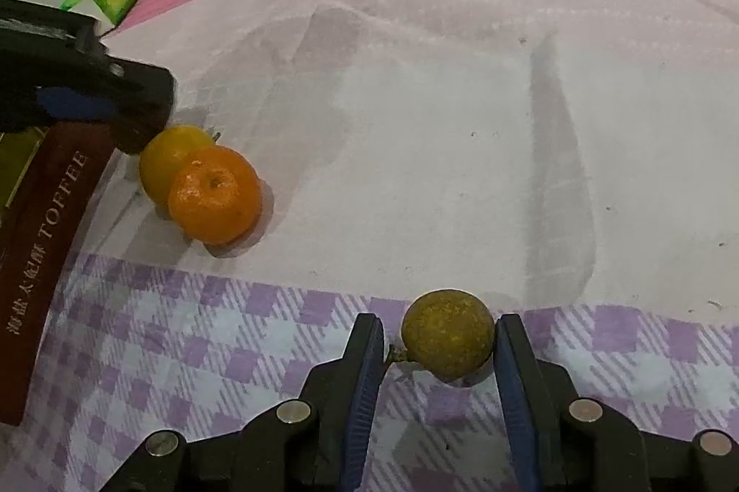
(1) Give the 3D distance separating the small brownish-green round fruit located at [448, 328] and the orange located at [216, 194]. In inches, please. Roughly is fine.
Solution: Close to 4 in.
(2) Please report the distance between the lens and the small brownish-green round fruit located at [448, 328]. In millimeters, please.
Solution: Close to 111 mm.
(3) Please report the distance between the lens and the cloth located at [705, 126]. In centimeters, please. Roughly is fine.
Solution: About 14 cm from the camera.
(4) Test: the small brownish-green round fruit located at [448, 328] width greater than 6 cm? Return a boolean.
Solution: false
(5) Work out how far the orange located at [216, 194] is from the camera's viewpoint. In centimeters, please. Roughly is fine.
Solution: 15 cm or so.
